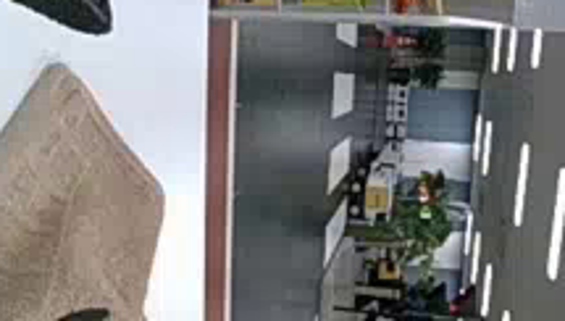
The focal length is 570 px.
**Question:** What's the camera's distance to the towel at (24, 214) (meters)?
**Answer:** 0.33 meters

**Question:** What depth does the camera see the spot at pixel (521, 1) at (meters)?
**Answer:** 1.55 meters

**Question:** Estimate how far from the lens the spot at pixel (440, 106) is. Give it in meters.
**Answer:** 8.92 meters

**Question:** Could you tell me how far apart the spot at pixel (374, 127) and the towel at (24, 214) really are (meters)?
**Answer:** 8.85 meters

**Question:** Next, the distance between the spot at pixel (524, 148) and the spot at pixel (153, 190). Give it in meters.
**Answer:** 8.67 meters

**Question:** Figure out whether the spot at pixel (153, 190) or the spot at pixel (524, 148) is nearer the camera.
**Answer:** the spot at pixel (153, 190)

